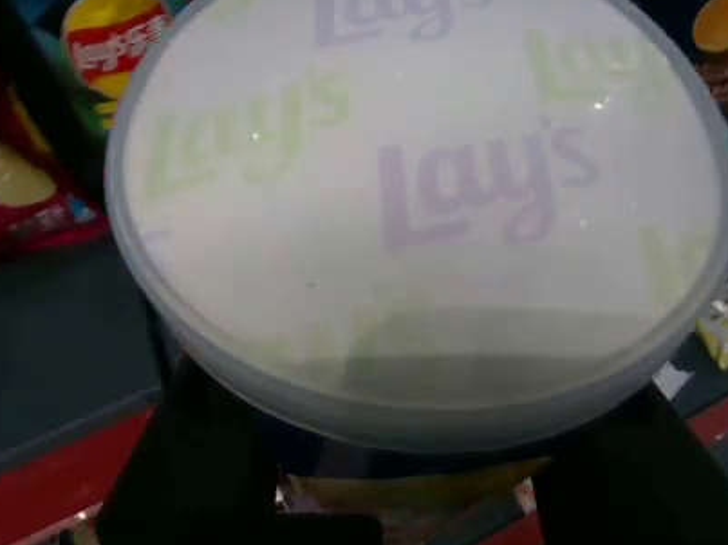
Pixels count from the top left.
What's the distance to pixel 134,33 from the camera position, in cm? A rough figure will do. approx. 23 cm
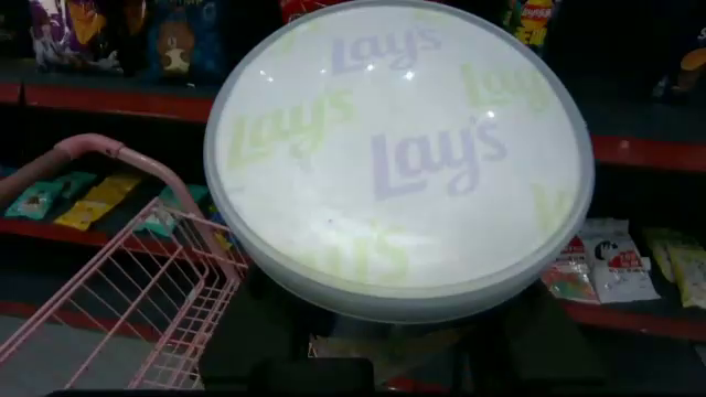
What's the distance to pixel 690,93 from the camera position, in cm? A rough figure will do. approx. 65 cm
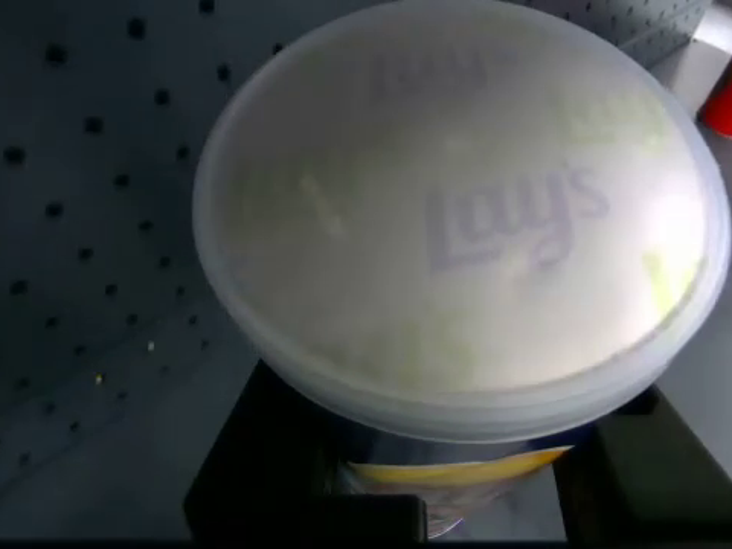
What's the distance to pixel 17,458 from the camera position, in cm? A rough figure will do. approx. 26 cm
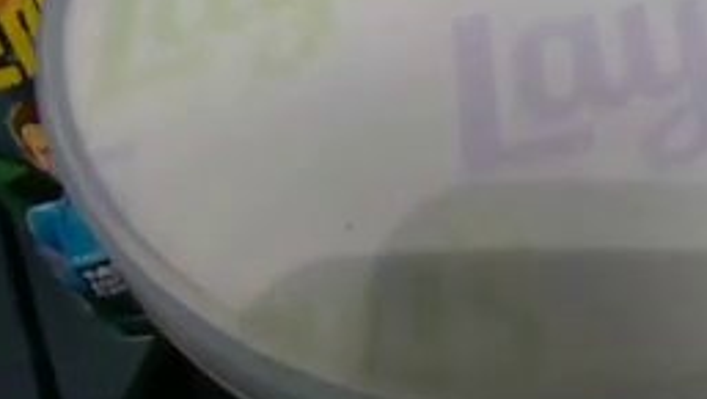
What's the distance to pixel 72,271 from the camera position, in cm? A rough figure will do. approx. 29 cm
